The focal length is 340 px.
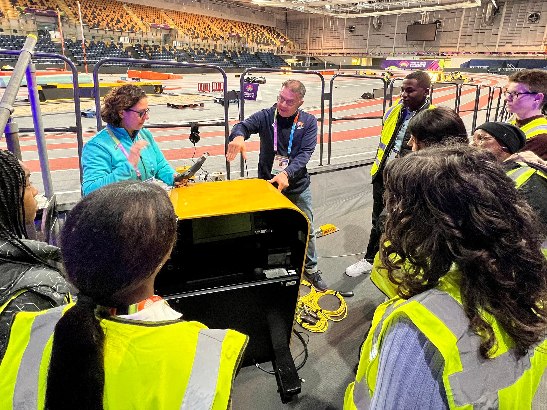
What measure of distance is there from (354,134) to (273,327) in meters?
6.76

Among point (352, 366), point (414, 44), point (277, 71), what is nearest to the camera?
point (352, 366)

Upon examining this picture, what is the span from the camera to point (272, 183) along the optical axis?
8.22 ft

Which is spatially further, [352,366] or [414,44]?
[414,44]

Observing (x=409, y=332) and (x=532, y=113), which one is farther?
(x=532, y=113)

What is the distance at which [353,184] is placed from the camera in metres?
5.02

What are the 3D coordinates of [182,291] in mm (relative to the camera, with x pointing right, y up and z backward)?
(-435, -414, -1651)

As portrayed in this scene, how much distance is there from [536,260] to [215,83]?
1453cm

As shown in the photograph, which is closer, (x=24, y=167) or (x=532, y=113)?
(x=24, y=167)

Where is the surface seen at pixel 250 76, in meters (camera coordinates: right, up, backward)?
(-1.25, 6.91, -18.44)

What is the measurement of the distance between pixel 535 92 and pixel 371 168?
316 centimetres

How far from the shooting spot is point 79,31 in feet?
85.4

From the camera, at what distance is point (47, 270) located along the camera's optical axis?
3.50ft

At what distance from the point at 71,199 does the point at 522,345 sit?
4.05 m

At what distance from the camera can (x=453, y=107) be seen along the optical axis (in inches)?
452

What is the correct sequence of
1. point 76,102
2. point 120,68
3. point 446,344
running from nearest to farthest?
point 446,344 → point 76,102 → point 120,68

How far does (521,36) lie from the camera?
29.6m

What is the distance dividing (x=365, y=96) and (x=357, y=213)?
35.0 ft

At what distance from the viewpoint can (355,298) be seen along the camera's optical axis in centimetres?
273

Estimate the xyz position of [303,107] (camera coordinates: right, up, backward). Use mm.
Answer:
(939, 3058, -10737)

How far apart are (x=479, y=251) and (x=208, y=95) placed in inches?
534

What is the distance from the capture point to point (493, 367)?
2.55ft

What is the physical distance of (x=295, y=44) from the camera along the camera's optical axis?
43609mm
